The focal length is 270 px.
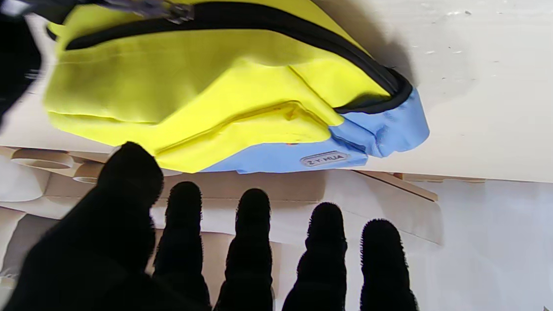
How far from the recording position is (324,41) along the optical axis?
160 mm

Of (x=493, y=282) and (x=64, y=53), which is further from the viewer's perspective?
(x=493, y=282)

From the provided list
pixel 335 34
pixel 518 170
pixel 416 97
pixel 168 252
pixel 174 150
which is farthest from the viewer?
pixel 518 170

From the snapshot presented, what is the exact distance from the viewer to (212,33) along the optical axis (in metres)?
0.15

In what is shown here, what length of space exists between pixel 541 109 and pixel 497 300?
44.7cm

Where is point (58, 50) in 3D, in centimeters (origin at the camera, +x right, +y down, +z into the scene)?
(-16.8, -8.1, 19.3)

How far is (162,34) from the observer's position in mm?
162

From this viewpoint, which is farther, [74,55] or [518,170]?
[518,170]

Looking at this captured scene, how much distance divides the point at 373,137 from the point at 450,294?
1.548ft

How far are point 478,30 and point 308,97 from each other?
5.05 inches

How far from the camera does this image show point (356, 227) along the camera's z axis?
0.60 metres

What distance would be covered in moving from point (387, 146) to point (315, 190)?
13.91 inches

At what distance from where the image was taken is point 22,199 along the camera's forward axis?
2.530 ft

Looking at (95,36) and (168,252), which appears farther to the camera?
(95,36)

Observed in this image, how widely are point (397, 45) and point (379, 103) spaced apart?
0.05 meters

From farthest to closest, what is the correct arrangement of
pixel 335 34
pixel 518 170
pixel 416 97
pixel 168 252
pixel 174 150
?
1. pixel 518 170
2. pixel 174 150
3. pixel 416 97
4. pixel 335 34
5. pixel 168 252

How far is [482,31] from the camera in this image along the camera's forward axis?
0.678 feet

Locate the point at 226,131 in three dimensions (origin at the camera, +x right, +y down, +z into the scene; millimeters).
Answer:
(-51, -24, 272)

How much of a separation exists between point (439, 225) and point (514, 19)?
20.37 inches

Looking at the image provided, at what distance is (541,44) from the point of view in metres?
0.21

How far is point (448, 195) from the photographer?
24.81 inches

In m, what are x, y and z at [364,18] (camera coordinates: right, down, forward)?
(0.064, -0.100, 0.203)

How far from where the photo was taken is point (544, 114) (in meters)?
0.31
